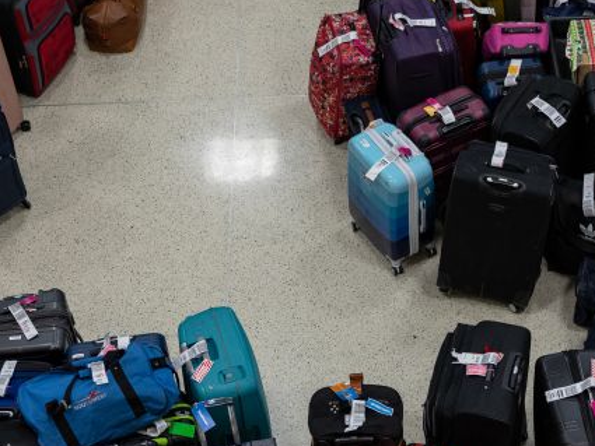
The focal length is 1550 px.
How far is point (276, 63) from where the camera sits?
8252 mm

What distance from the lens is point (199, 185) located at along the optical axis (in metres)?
7.68

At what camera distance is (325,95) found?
7559 mm

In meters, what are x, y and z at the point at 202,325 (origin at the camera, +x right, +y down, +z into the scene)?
(-0.38, 0.41, 6.25)

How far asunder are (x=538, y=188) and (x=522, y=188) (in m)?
0.07

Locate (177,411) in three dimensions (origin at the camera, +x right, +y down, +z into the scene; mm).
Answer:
(-473, 741, 6074)

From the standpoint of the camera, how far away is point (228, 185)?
25.1 ft

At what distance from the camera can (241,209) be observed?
7546 millimetres

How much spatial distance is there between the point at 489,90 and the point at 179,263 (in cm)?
166

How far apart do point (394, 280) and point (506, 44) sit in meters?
1.27

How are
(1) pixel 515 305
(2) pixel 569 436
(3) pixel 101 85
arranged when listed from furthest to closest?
(3) pixel 101 85 > (1) pixel 515 305 > (2) pixel 569 436

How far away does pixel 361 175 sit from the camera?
699cm

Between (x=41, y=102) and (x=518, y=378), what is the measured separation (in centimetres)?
329

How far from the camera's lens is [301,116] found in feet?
26.1

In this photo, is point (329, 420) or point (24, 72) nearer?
point (329, 420)

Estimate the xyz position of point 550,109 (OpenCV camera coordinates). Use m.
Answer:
(1.12, -0.50, 6.87)

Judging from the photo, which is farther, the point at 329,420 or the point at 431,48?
the point at 431,48

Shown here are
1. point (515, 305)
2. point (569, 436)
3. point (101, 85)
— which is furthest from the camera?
point (101, 85)

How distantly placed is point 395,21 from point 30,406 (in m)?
2.60

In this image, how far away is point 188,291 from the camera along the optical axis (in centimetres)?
720

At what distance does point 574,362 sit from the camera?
19.9ft

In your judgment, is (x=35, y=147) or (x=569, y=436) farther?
(x=35, y=147)

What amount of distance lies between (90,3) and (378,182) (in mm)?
2330
